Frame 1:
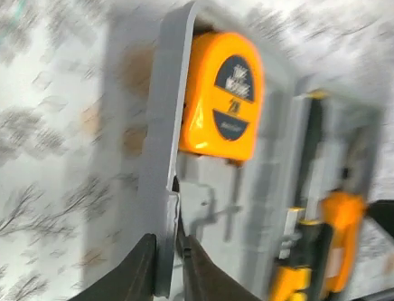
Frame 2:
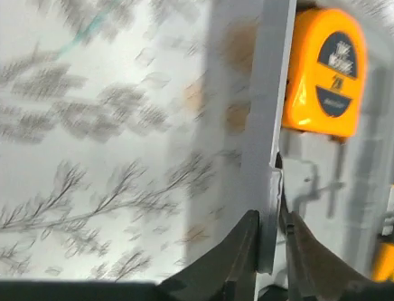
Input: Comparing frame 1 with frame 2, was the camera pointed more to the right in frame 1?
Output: yes
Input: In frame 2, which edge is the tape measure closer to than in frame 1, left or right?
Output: right
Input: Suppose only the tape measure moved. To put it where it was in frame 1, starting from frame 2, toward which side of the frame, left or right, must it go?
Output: left
